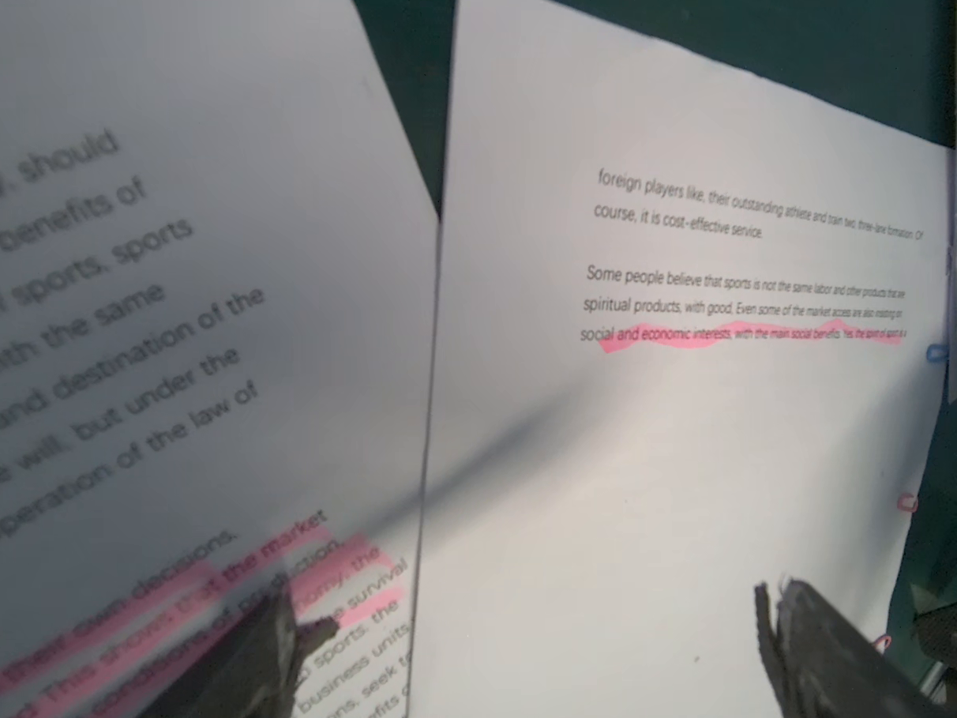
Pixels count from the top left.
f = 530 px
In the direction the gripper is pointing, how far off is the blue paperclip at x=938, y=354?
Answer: 109 mm
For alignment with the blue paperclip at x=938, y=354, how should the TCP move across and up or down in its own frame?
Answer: 154 mm right, 22 mm down
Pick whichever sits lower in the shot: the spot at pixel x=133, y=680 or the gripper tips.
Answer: the spot at pixel x=133, y=680
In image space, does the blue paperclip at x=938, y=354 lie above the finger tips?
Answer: yes
